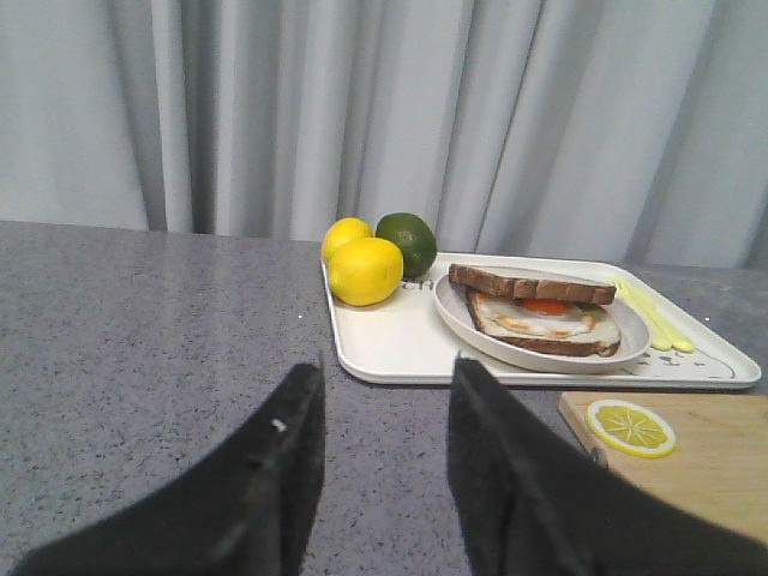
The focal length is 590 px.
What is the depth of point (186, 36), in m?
0.637
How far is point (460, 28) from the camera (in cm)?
64.9
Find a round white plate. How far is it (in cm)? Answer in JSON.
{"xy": [449, 294], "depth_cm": 58.8}
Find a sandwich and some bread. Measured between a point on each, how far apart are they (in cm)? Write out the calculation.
Sandwich: at (537, 311), depth ≈ 53.5 cm
Bread: at (516, 282), depth ≈ 50.9 cm
Gap in the image plane ≈ 3.6 cm
Depth gap = 53.5 − 50.9 = 2.6 cm
Total distance = √(gap in the image plane² + depth gap²) = √(3.6² + 2.6²) = 4.4 cm
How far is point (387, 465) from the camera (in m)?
0.369
